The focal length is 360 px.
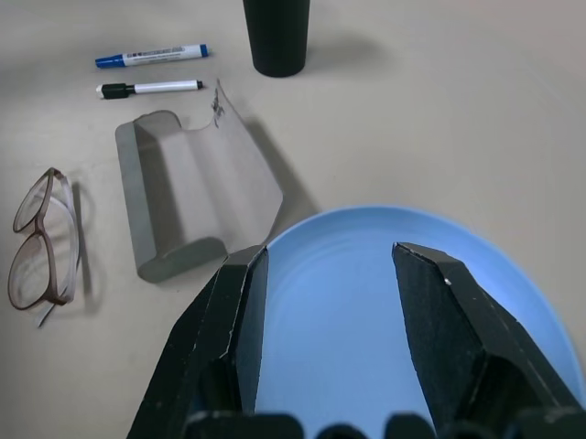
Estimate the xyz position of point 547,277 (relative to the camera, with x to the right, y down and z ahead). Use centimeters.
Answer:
(16.7, 3.7, 23.0)

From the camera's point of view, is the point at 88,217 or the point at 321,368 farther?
the point at 88,217

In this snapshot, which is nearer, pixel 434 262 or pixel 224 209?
pixel 434 262

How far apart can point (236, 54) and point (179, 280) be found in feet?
0.864

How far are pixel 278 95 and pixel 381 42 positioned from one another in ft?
0.476

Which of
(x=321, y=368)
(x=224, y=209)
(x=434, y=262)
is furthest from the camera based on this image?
(x=224, y=209)

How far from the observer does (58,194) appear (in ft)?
0.895

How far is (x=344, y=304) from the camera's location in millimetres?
226

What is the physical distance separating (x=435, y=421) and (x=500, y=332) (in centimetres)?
2.6

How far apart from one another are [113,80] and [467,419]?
0.408 metres

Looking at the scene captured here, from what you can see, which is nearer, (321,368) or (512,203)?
(321,368)

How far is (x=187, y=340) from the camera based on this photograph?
6.5cm

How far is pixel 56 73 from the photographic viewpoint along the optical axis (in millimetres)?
373

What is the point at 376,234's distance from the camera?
242 millimetres

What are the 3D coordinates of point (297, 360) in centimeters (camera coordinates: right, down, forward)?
(0.5, 8.1, 20.7)

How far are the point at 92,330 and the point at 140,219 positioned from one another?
75mm

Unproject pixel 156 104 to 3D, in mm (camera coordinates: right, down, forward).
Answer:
(-125, -109, 337)

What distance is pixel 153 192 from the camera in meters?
0.261

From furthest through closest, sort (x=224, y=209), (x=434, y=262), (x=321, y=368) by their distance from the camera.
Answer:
(x=224, y=209)
(x=321, y=368)
(x=434, y=262)

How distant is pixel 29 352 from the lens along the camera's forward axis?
8.29 inches

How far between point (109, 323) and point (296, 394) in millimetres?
121

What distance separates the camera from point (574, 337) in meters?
0.208

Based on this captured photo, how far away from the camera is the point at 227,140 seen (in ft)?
0.942
